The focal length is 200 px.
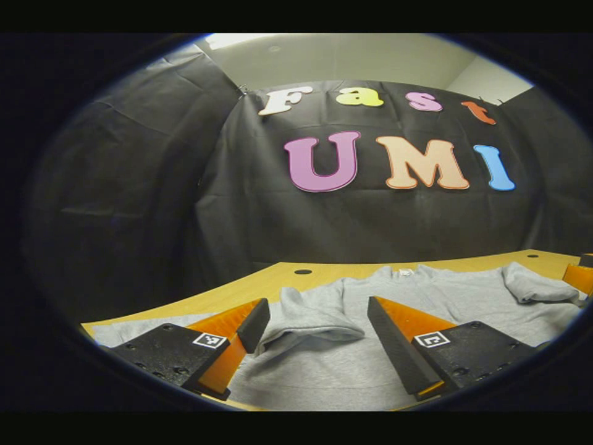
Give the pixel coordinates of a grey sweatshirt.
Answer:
[420,296]

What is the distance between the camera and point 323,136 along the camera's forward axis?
808mm

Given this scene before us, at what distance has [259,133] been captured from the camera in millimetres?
872

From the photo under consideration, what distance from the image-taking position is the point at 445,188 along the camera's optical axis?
1.970 feet

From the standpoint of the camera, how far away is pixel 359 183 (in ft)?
2.446

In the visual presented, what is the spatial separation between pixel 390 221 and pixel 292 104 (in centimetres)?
81.4

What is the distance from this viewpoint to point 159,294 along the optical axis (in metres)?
0.575

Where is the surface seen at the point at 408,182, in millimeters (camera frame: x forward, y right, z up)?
(670, 434, 186)

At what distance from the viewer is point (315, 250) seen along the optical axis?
2.584 feet

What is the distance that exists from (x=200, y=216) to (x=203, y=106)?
59.2cm

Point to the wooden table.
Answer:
[272, 281]

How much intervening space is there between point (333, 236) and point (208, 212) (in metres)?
0.549

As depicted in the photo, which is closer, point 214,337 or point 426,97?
point 214,337

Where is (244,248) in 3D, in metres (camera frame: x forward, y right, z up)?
(0.819, -0.223, -0.122)

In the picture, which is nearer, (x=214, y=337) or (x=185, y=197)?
(x=214, y=337)

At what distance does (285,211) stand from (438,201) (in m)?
0.627

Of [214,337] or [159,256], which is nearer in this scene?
[214,337]

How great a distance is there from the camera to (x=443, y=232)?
59.4 centimetres

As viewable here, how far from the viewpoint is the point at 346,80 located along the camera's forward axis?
0.832m
